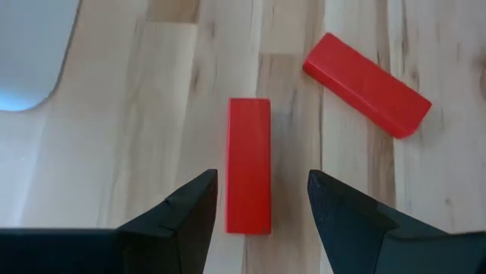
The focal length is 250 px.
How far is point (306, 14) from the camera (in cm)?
17.1
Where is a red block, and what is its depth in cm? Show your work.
Location: (248, 164)
Opposite edges: (247, 98), (247, 234)
Size in the image = 234 - 98 = 136 px
True size ≈ 7.4 cm
Distance from the camera = focal length · true size / size in the image = 250 · 7.4 / 136 = 13.6 cm
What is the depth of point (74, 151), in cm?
15.4
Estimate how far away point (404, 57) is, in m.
0.16
